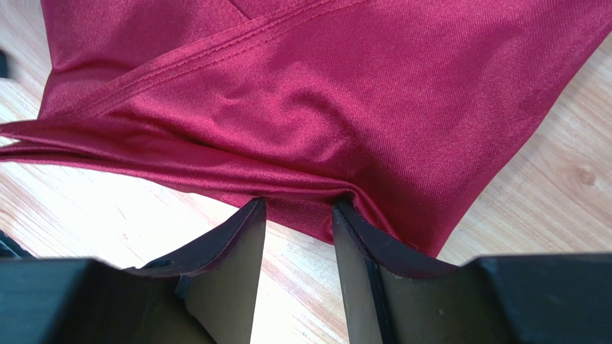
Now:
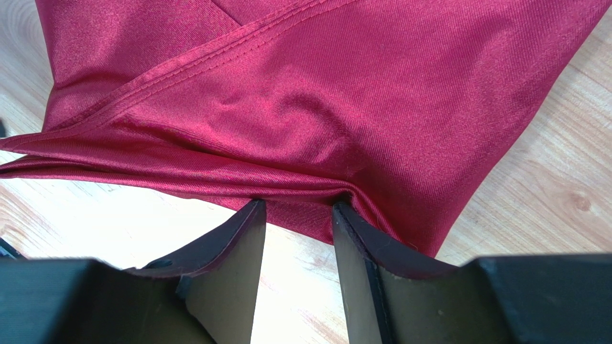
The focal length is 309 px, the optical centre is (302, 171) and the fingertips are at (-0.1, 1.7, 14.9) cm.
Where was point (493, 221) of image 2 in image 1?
[496, 198]
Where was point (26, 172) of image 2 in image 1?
[21, 156]
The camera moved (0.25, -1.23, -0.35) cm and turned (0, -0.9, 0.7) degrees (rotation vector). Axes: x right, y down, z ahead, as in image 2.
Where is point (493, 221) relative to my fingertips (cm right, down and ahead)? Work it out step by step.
Same point in image 1: (496, 198)
Lens distortion: small
With the camera's turn undone = (496, 198) rotated by (0, 0.9, -0.7) degrees = (503, 196)
Disparity in y = 196 - 221 = -25 px
Pixels from centre = 196 - 171 = 25 px
Depth = (focal length × move down - pixels from centre × move ahead) / disparity = (309 × (-1.23) - 25 × (-0.35)) / (-25) = (-380.07 - (-8.75)) / (-25) = -371.32 / (-25) = 14.9 cm
Right of the camera = (x - centre x) × depth / focal length = (493 - 302) × 14.9 / 309 = 9.2 cm
Down from the camera = (y - centre y) × depth / focal length = (221 - 171) × 14.9 / 309 = 2.4 cm
Offset = (right, down, depth) - fingertips = (9.2, 2.4, 14.9) - (-0.1, 1.7, 14.9) = (9.3, 0.7, 0.0) cm
If I closed now, would that point be between the fingertips? no
